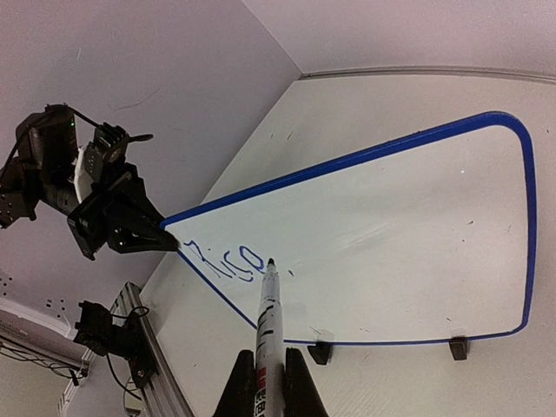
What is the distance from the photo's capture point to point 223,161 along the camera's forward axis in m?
0.749

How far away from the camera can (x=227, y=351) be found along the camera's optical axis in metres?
0.423

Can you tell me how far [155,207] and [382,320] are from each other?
0.589 metres

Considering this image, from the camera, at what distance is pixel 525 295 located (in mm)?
167

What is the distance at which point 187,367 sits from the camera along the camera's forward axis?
455mm

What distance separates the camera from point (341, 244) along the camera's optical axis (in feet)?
0.662

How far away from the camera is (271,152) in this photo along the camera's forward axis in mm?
647

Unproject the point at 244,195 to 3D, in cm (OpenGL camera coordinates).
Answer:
(-1.8, 1.0, -20.5)

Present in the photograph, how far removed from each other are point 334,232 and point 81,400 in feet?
2.899

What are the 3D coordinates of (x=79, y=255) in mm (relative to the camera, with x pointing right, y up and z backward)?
(-460, -111, -614)

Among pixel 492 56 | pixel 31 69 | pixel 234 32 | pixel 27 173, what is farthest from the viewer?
pixel 234 32

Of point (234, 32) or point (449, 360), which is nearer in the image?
point (449, 360)

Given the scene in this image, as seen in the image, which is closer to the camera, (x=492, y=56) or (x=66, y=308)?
(x=492, y=56)

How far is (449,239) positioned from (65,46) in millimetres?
732

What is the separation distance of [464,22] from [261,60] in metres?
0.518

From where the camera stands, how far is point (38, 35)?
0.426m

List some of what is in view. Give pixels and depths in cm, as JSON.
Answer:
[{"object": "white marker", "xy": [268, 322], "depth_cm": 11.0}]

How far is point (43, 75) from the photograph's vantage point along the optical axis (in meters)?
0.463
